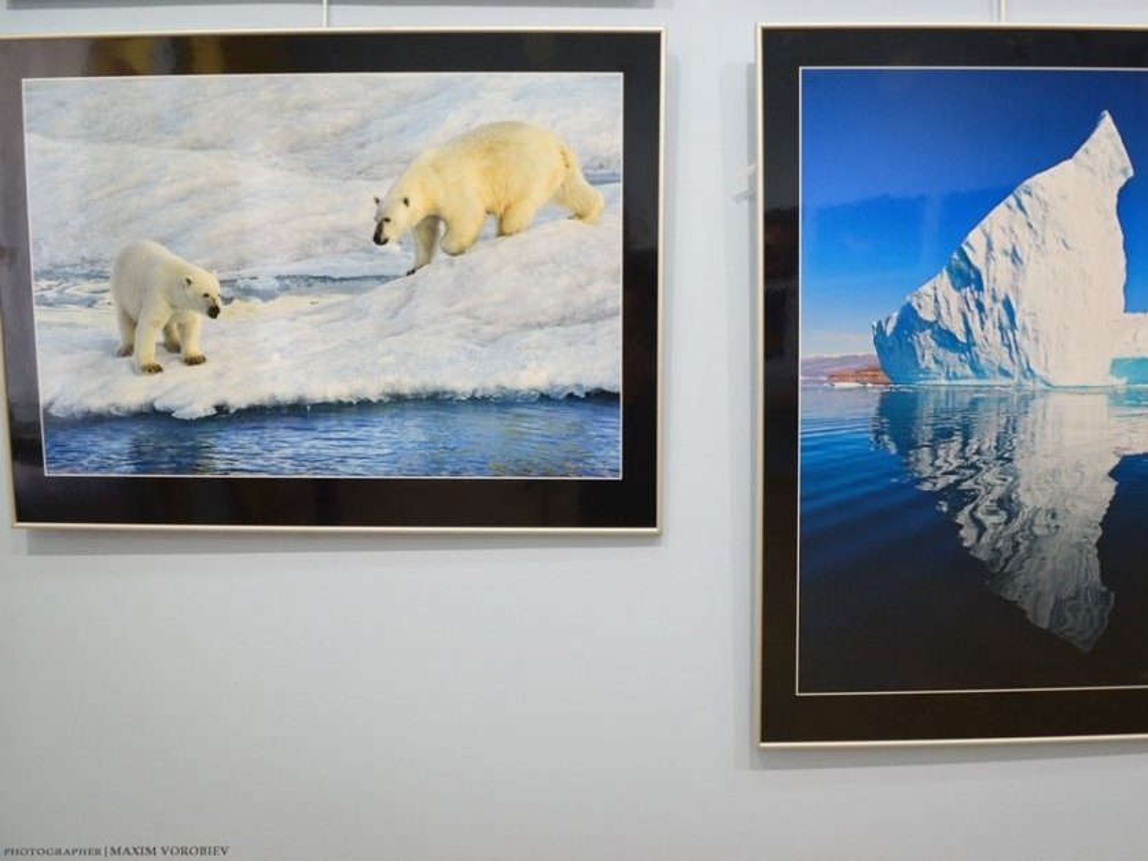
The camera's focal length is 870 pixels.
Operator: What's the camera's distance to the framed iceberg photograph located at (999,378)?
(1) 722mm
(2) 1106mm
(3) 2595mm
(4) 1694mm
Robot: (2)
